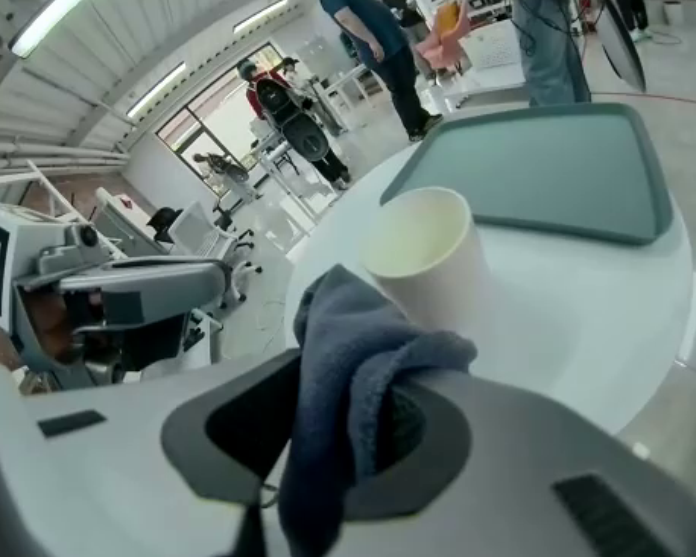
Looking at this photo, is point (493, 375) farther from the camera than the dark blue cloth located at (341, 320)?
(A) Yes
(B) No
A
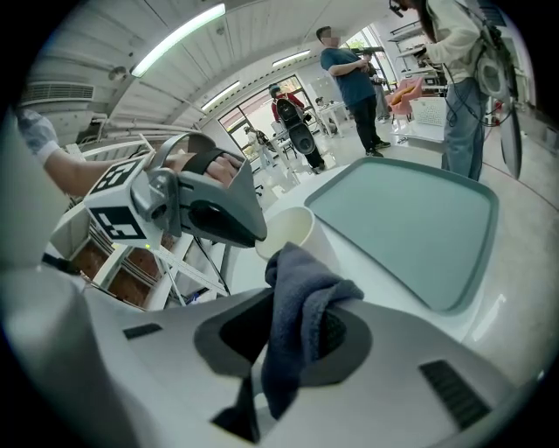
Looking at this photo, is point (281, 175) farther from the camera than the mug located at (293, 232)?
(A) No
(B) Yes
B
